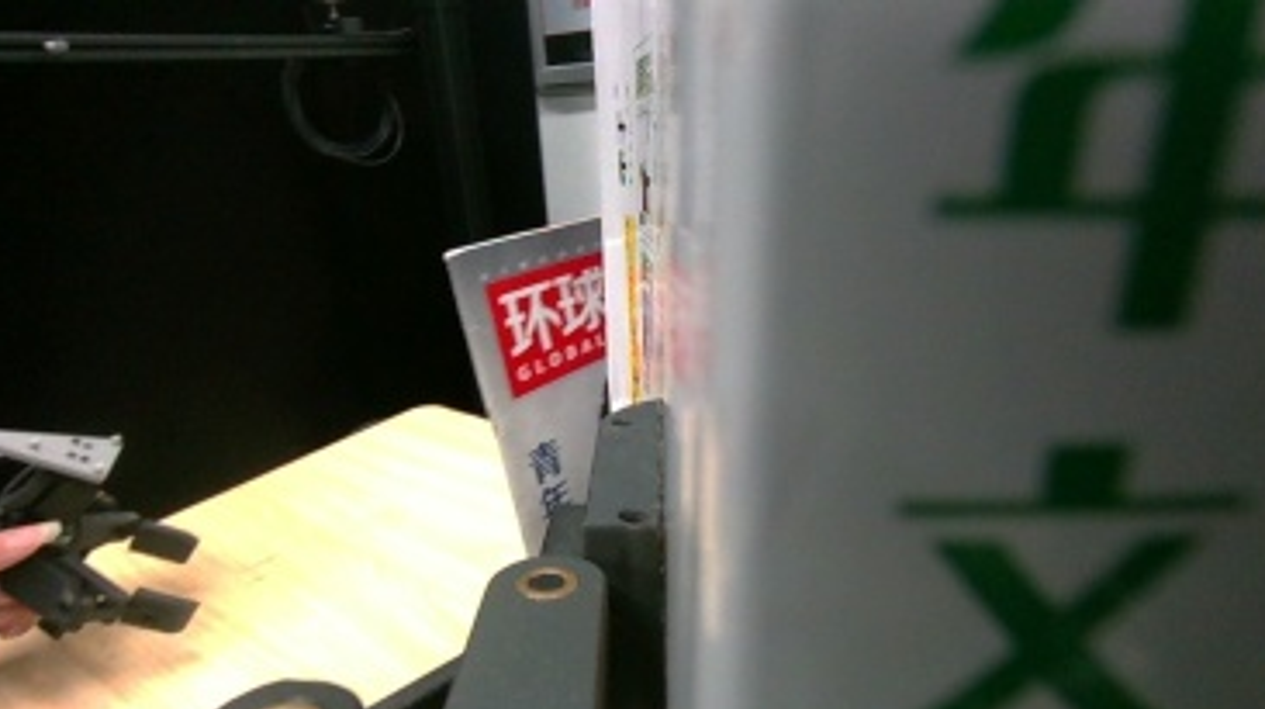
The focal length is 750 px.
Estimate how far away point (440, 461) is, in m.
0.750
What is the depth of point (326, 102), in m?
1.613
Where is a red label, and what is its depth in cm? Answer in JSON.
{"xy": [547, 299], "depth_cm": 32.8}
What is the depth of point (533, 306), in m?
0.322
